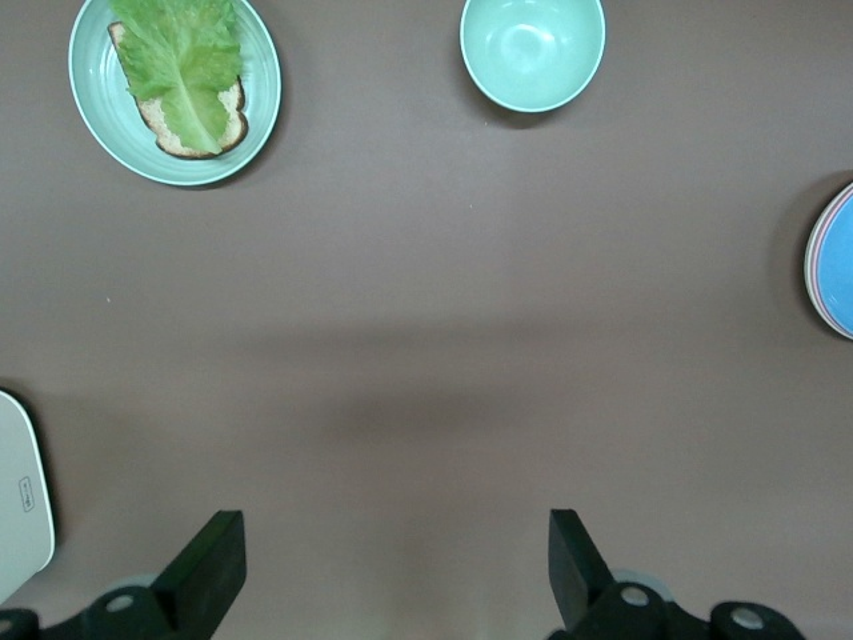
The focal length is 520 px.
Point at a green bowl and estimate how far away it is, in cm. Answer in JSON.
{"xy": [531, 52], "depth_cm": 50.8}
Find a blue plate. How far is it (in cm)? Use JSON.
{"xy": [831, 243], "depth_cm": 55.6}
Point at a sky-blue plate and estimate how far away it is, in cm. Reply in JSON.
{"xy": [99, 86], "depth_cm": 50.7}
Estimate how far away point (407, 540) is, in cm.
63.0
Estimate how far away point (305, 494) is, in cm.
61.2
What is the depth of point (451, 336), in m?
0.578
